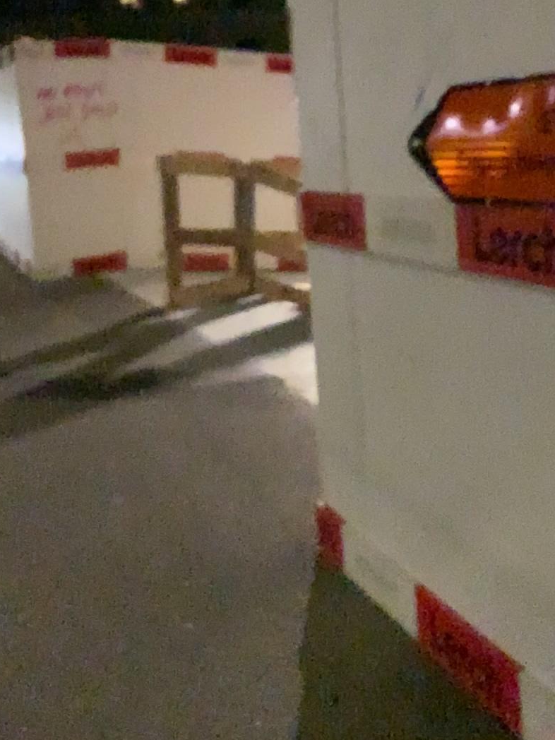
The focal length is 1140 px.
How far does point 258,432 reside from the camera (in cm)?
482

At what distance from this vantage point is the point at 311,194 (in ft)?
10.9

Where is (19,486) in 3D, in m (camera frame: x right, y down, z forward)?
(-0.97, 0.43, 4.46)

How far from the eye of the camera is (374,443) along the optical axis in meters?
3.09

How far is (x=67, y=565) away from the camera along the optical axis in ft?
11.9

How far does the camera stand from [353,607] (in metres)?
3.13

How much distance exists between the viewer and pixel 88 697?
283 centimetres

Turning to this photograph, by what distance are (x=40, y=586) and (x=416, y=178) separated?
1.72 meters

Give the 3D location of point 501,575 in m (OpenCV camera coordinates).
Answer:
(0.49, 0.44, 2.51)

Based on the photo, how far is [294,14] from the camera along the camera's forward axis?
3225mm

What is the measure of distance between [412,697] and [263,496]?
150 cm

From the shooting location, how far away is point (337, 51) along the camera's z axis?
299 centimetres

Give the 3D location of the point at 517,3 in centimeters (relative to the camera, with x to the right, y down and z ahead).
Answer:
(45, -69, 206)

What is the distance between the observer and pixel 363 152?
2.86 meters
